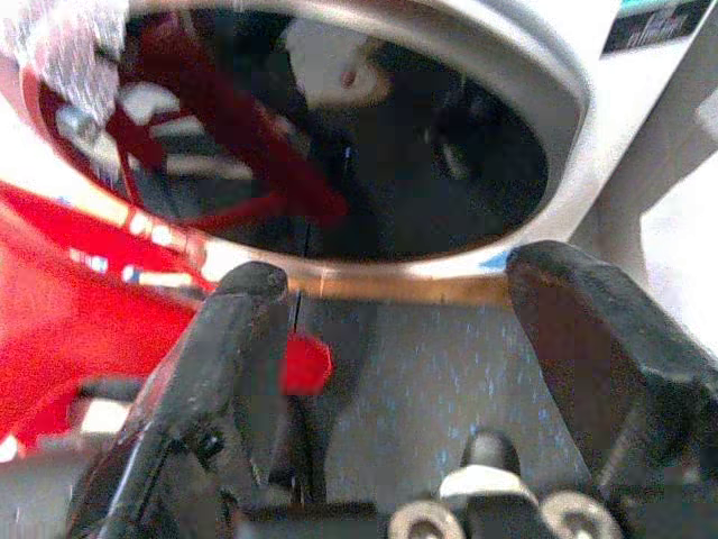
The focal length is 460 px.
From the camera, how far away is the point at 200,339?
0.219ft

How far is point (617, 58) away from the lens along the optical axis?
25.9 centimetres

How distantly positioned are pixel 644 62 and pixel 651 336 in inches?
10.74

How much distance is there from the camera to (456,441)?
1.995ft

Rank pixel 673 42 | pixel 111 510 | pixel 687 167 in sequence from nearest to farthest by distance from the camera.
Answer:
1. pixel 111 510
2. pixel 673 42
3. pixel 687 167

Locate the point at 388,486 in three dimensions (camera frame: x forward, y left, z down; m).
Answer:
(0.615, -0.040, 0.301)

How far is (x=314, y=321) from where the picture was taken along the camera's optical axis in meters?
0.720

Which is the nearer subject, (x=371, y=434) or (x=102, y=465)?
(x=102, y=465)

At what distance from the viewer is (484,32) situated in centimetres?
21.3

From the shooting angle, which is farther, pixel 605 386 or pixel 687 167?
pixel 687 167

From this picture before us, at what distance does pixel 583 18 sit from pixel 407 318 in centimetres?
49.5

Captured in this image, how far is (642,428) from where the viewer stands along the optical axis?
0.063 m

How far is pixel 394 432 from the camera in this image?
633 mm

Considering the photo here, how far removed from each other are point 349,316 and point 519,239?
12.33 inches

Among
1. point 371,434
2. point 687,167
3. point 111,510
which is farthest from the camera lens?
point 371,434

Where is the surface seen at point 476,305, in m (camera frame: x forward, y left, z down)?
(0.658, -0.169, 0.059)

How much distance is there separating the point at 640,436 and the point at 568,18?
0.234m

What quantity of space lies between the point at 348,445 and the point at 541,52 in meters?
0.563

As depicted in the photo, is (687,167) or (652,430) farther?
(687,167)

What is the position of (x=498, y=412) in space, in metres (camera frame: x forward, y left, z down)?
(0.606, -0.186, 0.197)

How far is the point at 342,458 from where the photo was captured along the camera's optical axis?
63.9 cm

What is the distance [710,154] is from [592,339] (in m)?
0.404

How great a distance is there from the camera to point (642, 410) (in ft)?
0.204
